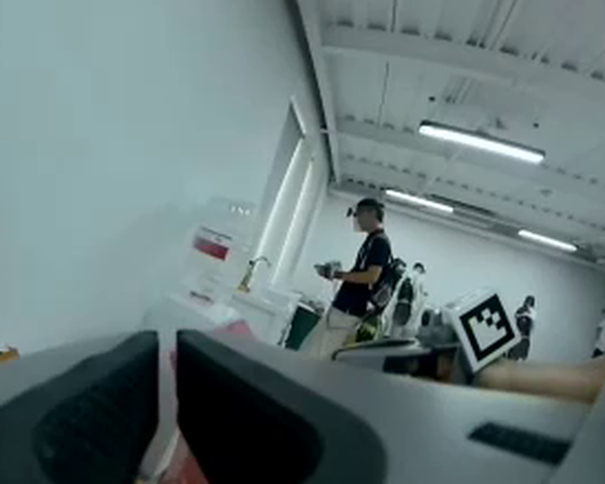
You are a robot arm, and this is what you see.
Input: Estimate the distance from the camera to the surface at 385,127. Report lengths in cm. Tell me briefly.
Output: Maybe 423 centimeters.
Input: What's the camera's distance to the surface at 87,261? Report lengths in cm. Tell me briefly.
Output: 93 centimeters from the camera.
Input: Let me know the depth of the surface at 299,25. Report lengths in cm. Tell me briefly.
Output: It's roughly 235 centimeters from the lens.
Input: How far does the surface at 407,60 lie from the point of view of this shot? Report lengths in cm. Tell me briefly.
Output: Somewhere near 238 centimeters.
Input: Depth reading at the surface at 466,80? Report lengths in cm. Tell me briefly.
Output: 277 centimeters.
